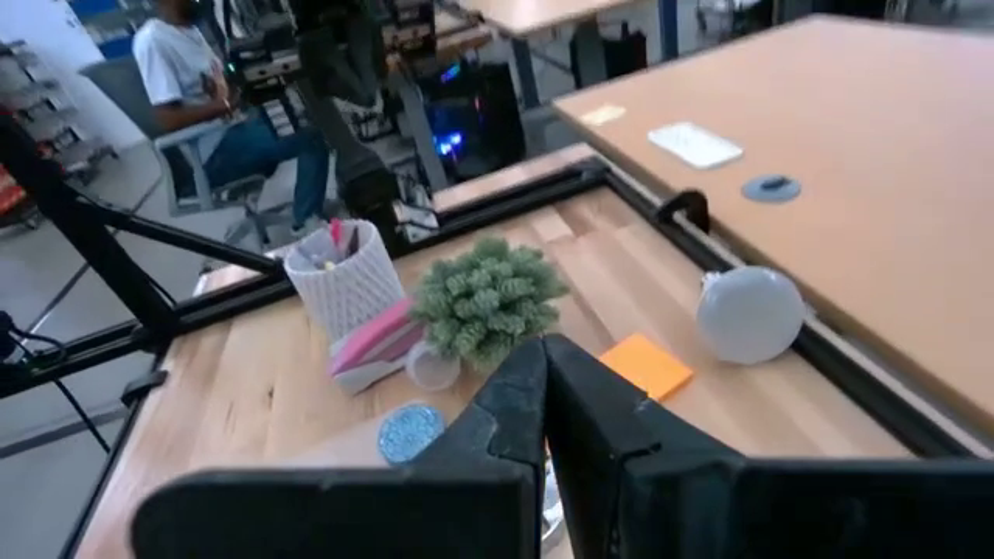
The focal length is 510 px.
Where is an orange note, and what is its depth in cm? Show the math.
Pixel: (637, 357)
Opposite edges: (617, 344), (677, 388)
Size in the image = √((677 − 617)² + (388 − 344)²) = 74 px
Actual size ≈ 7.5 cm
Depth = focal length × actual size / size in the image = 510 × 7.5 / 74 = 51.7 cm
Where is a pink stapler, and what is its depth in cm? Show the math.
Pixel: (370, 350)
Opposite edges: (362, 324), (392, 371)
Size in the image = √((392 − 362)² + (371 − 324)²) = 56 px
Actual size ≈ 6.4 cm
Depth = focal length × actual size / size in the image = 510 × 6.4 / 56 = 58.3 cm
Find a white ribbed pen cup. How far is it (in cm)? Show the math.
Pixel: (350, 292)
Opposite edges: (302, 298), (387, 253)
Size in the image = √((387 − 302)² + (298 − 253)²) = 96 px
Actual size ≈ 11.1 cm
Depth = focal length × actual size / size in the image = 510 × 11.1 / 96 = 59.0 cm
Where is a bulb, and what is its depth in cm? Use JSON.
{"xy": [750, 308], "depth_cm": 44.4}
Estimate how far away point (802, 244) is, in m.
0.59
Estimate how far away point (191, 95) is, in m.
2.12
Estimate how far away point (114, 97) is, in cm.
207.1
